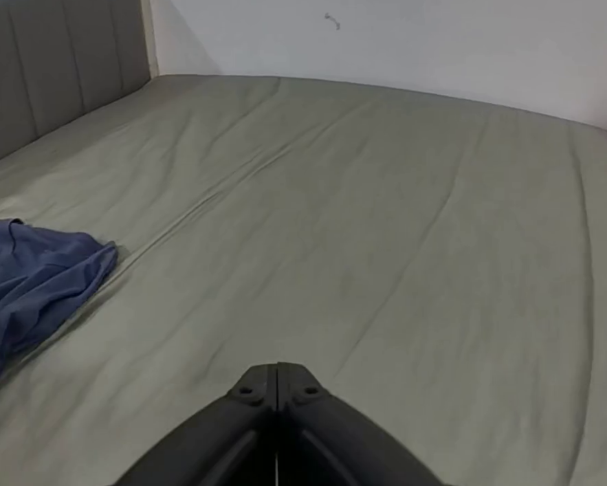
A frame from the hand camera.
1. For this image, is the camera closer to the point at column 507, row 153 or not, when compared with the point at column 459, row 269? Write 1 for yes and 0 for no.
0
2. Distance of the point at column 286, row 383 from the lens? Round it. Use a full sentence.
The picture puts the point at column 286, row 383 at a depth of 4 in.
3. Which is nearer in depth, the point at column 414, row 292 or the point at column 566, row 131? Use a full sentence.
Of the point at column 414, row 292 and the point at column 566, row 131, the camera is closer to the point at column 414, row 292.
